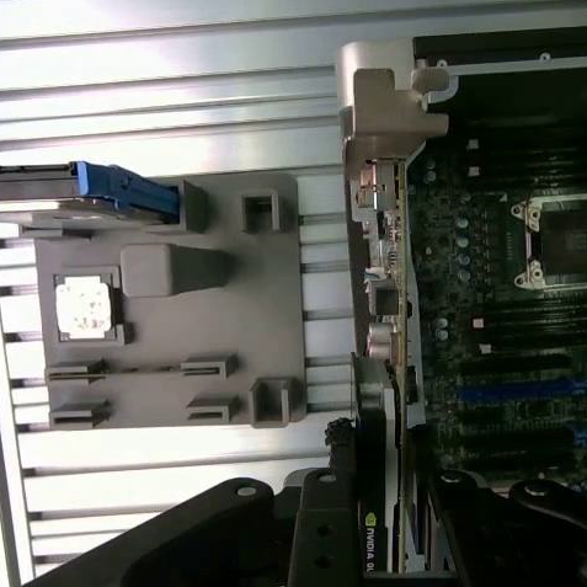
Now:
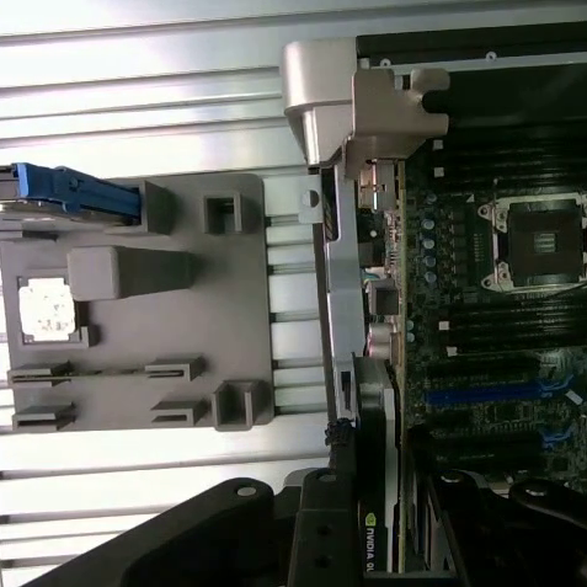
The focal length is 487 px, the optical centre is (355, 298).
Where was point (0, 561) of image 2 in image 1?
[34, 557]
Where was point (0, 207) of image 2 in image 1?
[56, 205]
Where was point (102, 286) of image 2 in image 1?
[155, 283]
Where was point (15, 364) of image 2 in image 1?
[50, 362]
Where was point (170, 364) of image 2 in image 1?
[206, 362]
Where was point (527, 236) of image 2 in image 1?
[559, 235]
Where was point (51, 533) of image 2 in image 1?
[84, 529]
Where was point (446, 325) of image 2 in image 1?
[480, 323]
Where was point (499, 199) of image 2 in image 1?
[532, 199]
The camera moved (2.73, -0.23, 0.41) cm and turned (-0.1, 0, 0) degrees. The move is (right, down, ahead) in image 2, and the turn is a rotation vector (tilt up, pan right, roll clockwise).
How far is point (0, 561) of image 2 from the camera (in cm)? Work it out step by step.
Match in image 1: (34, 557)
Lens distortion: small
Corrected for the turn = (34, 557) rotated by (0.1, 0, 0) degrees = (34, 556)
Disparity in x = 34 − 0 = 34 px
Pixels from centre = 34 − 355 = -321 px
Depth = (focal length × move right − pixels from centre × move ahead) ÷ disparity = (487 × 2.73 − (-321) × 0.41) ÷ 34 = (1329.51 − (-131.61)) ÷ 34 = 1461.12 ÷ 34 = 43.0 cm
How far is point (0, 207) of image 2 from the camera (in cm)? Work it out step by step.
Match in image 1: (56, 205)
Lens distortion: small
Corrected for the turn = (56, 205) rotated by (0.1, 0, 0) degrees = (56, 204)
Disparity in x = 56 − 0 = 56 px
Pixels from centre = 56 − 355 = -299 px
Depth = (focal length × move right − pixels from centre × move ahead) ÷ disparity = (487 × 2.73 − (-299) × 0.41) ÷ 56 = (1329.51 − (-122.59)) ÷ 56 = 1452.1 ÷ 56 = 25.9 cm
